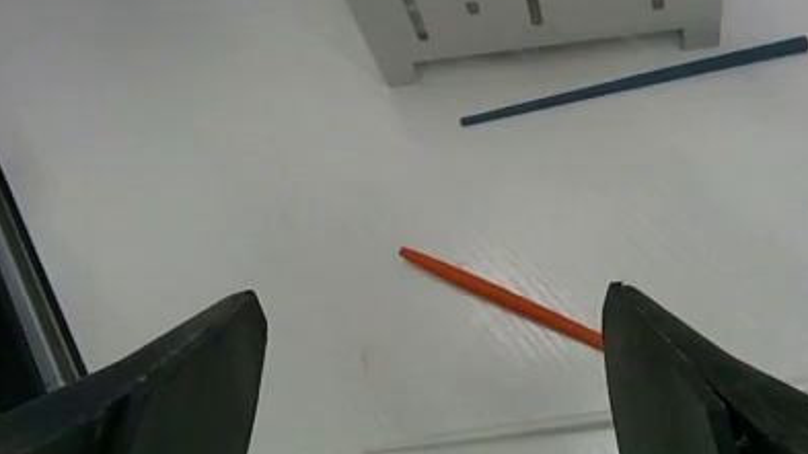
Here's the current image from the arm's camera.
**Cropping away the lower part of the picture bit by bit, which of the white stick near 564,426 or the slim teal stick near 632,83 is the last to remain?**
The slim teal stick.

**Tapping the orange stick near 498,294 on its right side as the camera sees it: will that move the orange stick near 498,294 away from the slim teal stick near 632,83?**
Yes.

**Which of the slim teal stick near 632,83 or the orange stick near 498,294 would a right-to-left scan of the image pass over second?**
The orange stick.

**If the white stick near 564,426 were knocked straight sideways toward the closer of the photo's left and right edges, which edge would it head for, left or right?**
Right.

